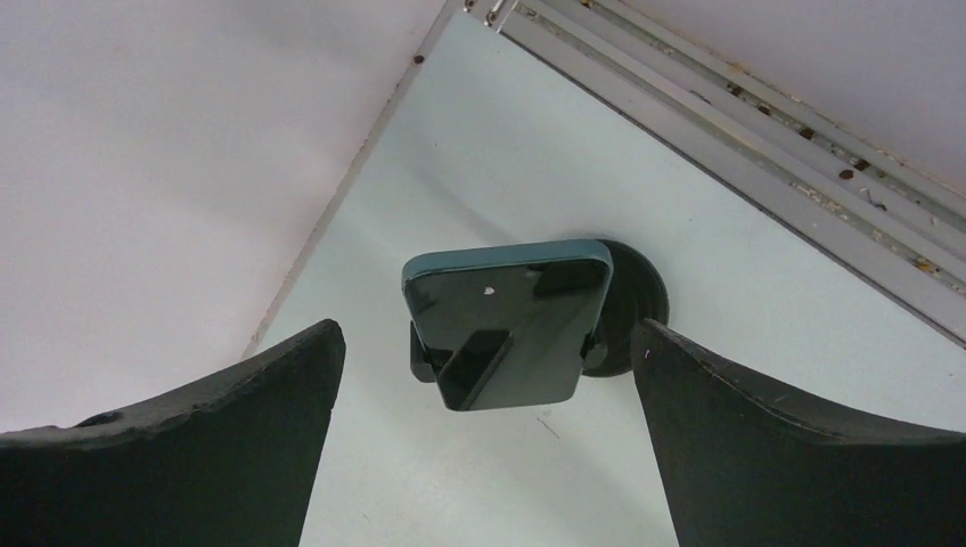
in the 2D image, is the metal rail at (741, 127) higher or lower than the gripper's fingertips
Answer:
Higher.
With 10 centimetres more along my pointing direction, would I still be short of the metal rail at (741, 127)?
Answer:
Yes.
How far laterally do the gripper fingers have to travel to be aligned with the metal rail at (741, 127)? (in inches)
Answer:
Right by 7.8 inches.
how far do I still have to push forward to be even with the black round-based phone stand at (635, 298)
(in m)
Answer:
Around 0.148 metres.
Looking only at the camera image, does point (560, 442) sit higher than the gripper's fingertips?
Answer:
No.
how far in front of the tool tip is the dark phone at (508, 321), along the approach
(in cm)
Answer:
Around 2.5 centimetres.
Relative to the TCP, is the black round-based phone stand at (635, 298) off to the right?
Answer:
Yes.
